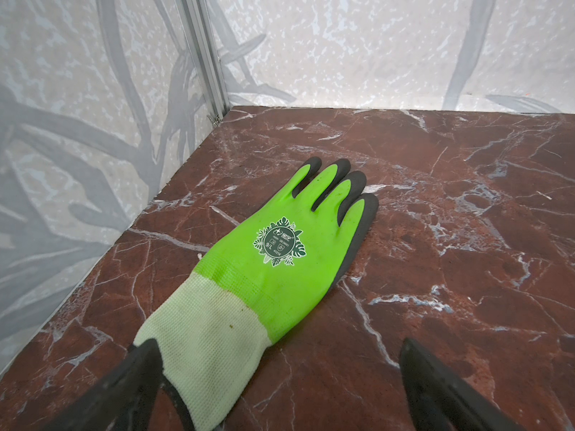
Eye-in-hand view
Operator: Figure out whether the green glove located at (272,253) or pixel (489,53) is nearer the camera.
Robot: green glove located at (272,253)
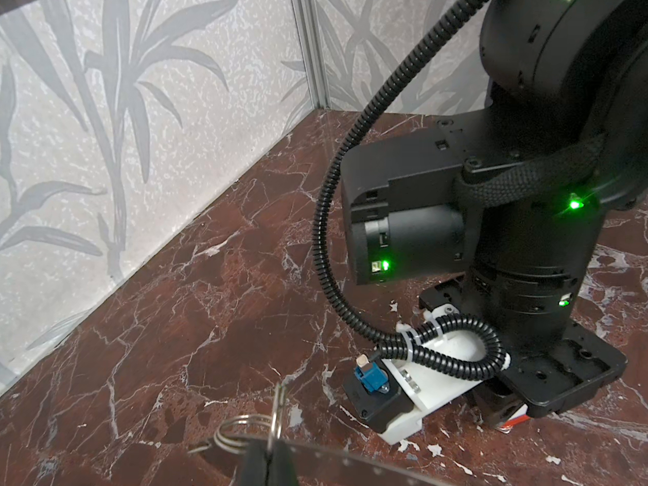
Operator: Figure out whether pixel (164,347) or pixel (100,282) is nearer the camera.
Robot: pixel (164,347)
